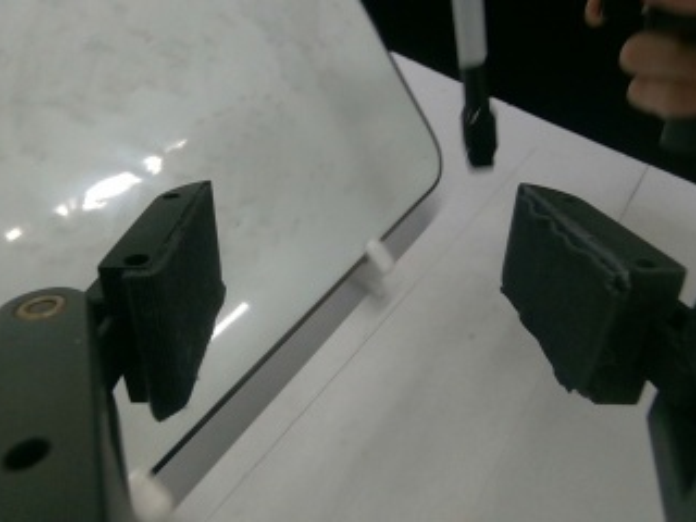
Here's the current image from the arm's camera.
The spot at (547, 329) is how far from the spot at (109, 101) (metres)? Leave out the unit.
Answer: 0.194
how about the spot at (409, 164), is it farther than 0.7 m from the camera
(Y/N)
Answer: N
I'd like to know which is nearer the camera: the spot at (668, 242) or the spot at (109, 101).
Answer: spot at (109, 101)
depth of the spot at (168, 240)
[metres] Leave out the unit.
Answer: 0.085
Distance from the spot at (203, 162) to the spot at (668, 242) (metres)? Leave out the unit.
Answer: 0.372
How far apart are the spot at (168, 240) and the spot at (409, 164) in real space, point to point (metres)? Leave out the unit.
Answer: 0.259
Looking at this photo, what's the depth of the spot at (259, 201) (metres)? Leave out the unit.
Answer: 0.240
